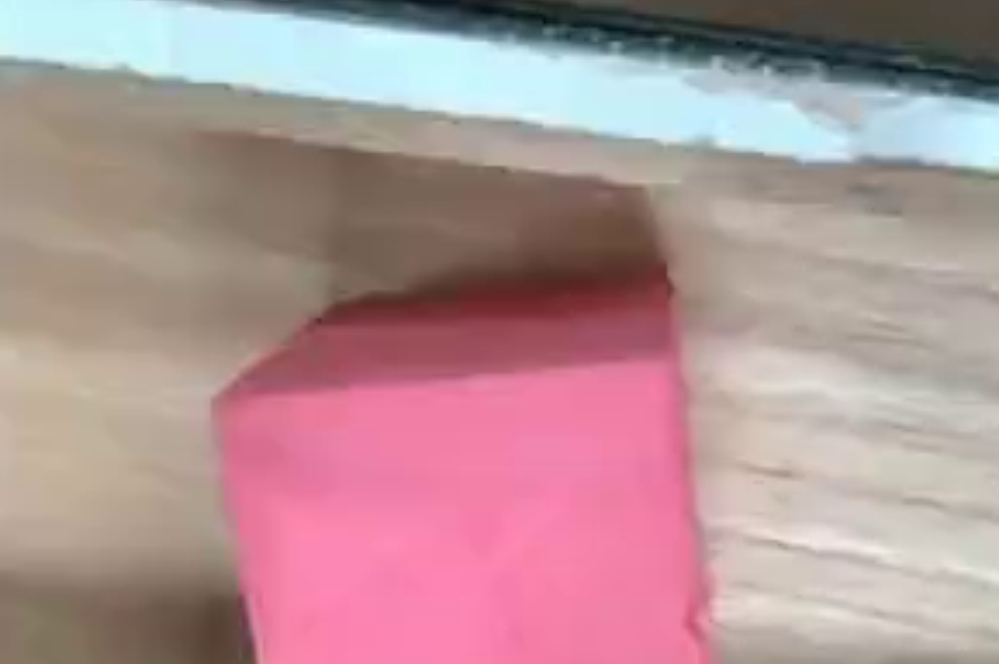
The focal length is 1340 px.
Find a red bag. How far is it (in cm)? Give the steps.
Pixel: (485, 548)
Edge pixels: (240, 576), (696, 521)
Span in the image = sqrt((696 - 240)^2 + (576 - 521)^2) = 459 px
Physical span: about 5.6 cm
Distance = focal length * physical span / span in the image = 1340 * 5.6 / 459 = 16.3 cm
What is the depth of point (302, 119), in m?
0.20
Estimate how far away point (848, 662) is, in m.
0.24
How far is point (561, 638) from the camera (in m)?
0.17
